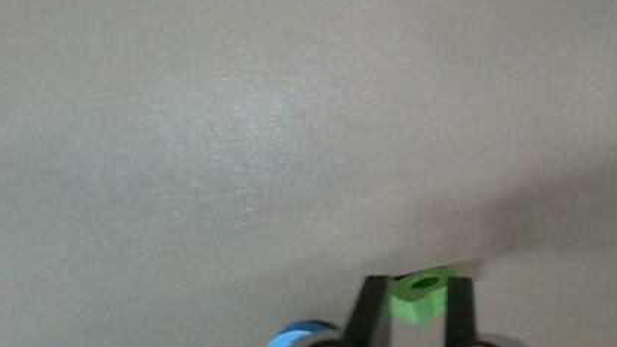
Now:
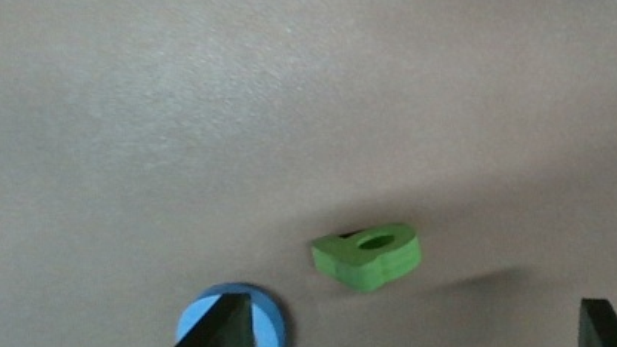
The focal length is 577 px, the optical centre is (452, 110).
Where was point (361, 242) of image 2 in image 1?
[412, 283]
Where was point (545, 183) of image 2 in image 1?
[561, 228]
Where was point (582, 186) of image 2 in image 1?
[592, 230]
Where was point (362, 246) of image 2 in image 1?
[413, 286]
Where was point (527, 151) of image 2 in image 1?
[545, 203]
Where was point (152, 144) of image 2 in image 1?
[239, 207]
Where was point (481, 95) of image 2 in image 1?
[505, 158]
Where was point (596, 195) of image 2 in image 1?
[605, 237]
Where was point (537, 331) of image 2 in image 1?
out of view
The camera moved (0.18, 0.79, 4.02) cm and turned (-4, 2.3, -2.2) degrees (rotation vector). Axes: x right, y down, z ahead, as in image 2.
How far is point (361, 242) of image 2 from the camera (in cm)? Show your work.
Match in image 1: (412, 283)
Lens distortion: small
Without the rotation = (412, 283) rotated by (4, -2.3, 2.2) degrees = (384, 238)
Parallax in x = 384 - 361 = 23 px
Pixels from centre = 384 - 452 = -68 px
Depth = (focal length * move right - pixels from centre * move ahead) / parallax = (577 * 0.18 - (-68) * 4.02) / 23 = (103.86 - (-273.36)) / 23 = 377.22 / 23 = 16.4 cm
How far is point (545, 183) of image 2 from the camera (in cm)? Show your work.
Match in image 1: (561, 228)
Lens distortion: small
Without the rotation = (561, 228) rotated by (4, -2.3, 2.2) degrees = (532, 189)
Parallax in x = 532 - 545 = -13 px
Pixels from centre = 532 - 452 = 80 px
Depth = (focal length * move right - pixels from centre * move ahead) / parallax = (577 * 0.18 - 80 * 4.02) / (-13) = (103.86 - 321.6) / (-13) = -217.74 / (-13) = 16.7 cm
